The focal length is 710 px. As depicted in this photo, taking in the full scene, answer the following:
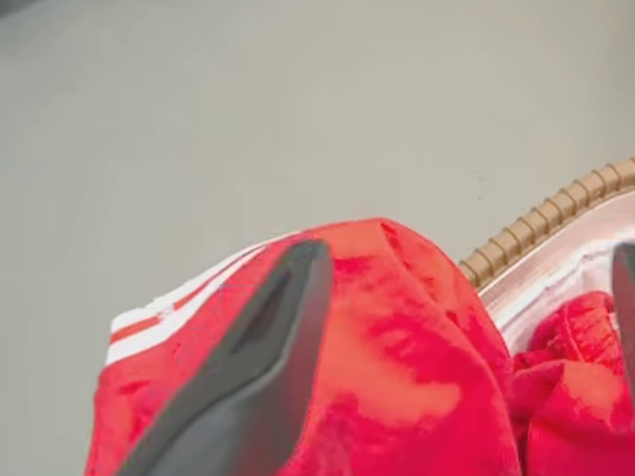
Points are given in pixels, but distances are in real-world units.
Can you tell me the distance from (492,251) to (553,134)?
233mm

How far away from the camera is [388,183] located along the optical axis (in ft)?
1.384

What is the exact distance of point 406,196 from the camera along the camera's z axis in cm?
41.7

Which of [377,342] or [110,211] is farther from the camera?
[110,211]

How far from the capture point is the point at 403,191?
1.374 feet

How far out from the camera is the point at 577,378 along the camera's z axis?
0.225 m

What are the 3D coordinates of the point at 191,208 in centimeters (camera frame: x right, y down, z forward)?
(-7.0, -1.8, 42.7)

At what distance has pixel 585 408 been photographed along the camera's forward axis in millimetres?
218

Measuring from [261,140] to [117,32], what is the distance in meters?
0.138

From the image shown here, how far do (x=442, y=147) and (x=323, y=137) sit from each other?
0.073 metres

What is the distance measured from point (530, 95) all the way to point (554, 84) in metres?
0.020

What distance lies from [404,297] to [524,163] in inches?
10.08

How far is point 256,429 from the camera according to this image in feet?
0.266

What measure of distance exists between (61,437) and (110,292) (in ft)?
0.257

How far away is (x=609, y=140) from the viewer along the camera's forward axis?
422mm

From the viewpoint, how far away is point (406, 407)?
19.3 centimetres

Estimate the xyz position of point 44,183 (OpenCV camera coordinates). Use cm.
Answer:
(-15.5, -3.2, 44.5)

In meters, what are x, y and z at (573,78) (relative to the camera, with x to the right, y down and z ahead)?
(0.171, -0.108, 0.449)

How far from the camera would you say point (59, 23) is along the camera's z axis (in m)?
0.510
